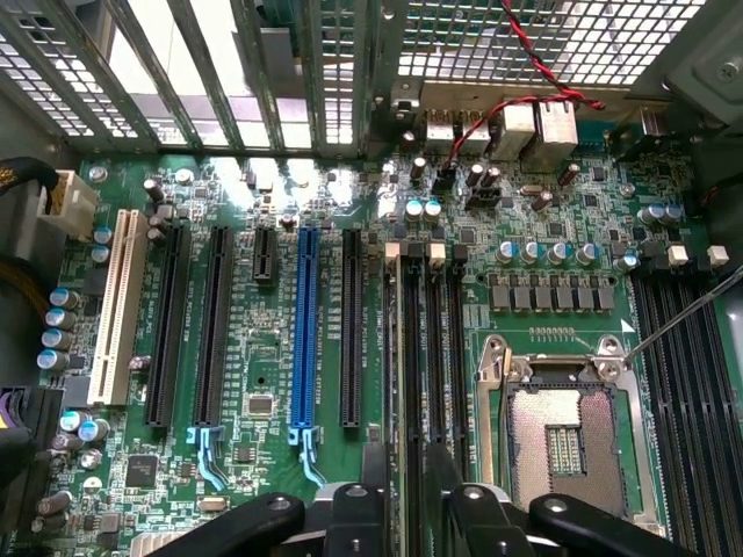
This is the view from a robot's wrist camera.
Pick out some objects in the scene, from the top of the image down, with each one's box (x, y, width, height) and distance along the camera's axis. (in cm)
1. green motherboard: [43, 146, 664, 411], 22.4 cm
2. red and black cable: [700, 172, 43, 36], 21.6 cm

